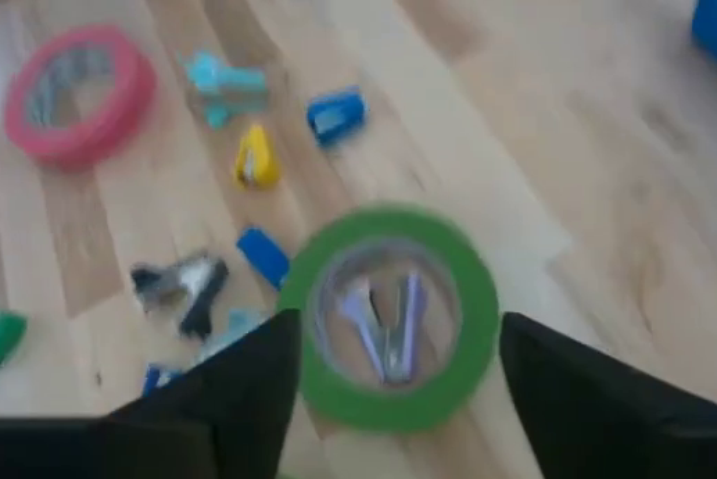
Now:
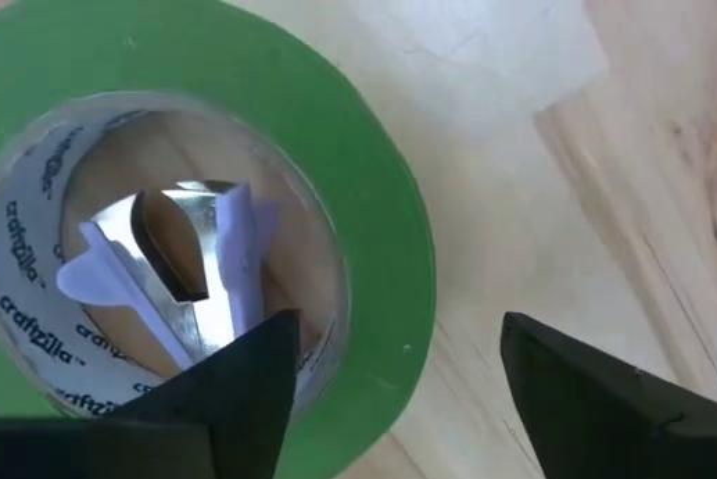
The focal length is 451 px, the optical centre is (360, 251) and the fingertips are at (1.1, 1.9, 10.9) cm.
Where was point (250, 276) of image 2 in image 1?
[415, 317]
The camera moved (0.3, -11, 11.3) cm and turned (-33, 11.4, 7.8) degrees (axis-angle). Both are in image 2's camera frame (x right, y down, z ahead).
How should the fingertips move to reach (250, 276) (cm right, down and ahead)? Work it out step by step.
Same point in image 1: (415, 317)
Lens distortion: small
Without the rotation = (415, 317) rotated by (33, -11.4, -7.8) degrees = (313, 42)
Shift in y = 42 - 276 = -234 px
Pixels from centre = 42 - 251 = -209 px
Depth = (focal length * move down - pixels from centre * move ahead) / shift = (451 * (-11) - (-209) * 11.3) / (-234) = (-4961 - (-2361.7)) / (-234) = -2599.3 / (-234) = 11.1 cm
Right of the camera = (x - centre x) * depth / focal length = (250 - 360) * 11.1 / 451 = -2.7 cm
Down from the camera = (y - centre y) * depth / focal length = (276 - 251) * 11.1 / 451 = 0.6 cm
From the fingertips = (right, down, depth) - fingertips = (-2.7, 0.6, 11.1) - (1.1, 1.9, 10.9) = (-3.8, -1.3, 0.2) cm
Between the fingers? maybe
